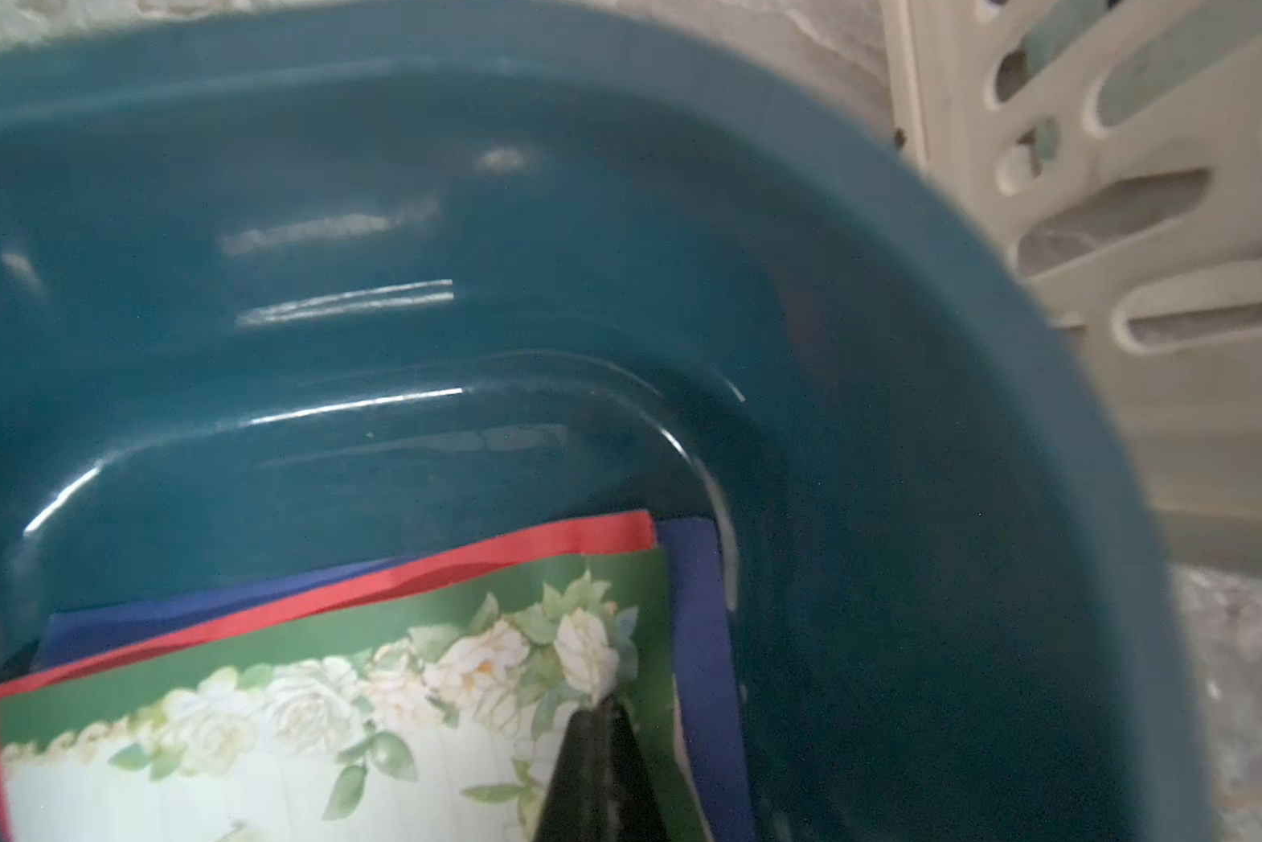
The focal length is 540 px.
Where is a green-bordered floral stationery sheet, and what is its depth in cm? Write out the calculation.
Position in the image: (308, 770)
Edges: (12, 835), (677, 734)
Apparent span = sqrt((677 - 12)^2 + (835 - 734)^2) = 673 px
Real span ≈ 11.0 cm
Distance from the camera = focal length * real span / apparent span = 540 * 11.0 / 673 = 8.8 cm
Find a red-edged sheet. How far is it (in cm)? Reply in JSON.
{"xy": [619, 531], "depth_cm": 8.9}
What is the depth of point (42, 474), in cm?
9.5
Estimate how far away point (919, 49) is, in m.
0.097
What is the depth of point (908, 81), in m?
0.099
